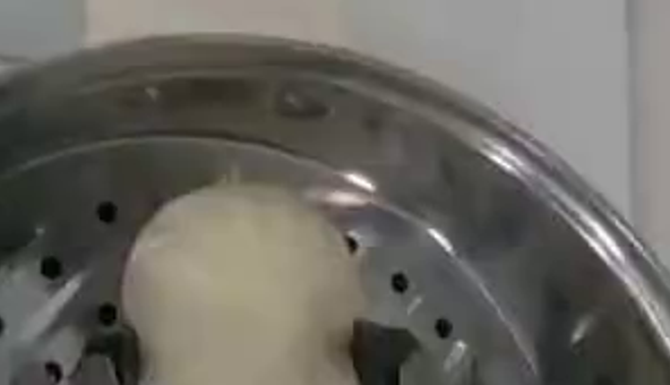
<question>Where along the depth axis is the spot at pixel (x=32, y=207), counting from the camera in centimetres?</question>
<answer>around 21.2 centimetres</answer>
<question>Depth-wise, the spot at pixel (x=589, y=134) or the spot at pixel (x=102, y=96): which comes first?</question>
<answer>the spot at pixel (x=102, y=96)</answer>
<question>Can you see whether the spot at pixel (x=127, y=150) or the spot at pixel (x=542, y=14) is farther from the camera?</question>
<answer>the spot at pixel (x=542, y=14)</answer>
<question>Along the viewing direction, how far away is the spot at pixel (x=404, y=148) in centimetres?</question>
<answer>around 21.8 centimetres</answer>
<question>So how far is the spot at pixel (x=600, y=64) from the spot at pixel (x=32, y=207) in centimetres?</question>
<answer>around 42.0 centimetres</answer>
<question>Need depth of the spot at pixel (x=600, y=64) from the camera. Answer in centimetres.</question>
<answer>around 52.5 centimetres</answer>
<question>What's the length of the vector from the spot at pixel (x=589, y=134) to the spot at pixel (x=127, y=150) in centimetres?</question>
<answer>around 37.0 centimetres</answer>
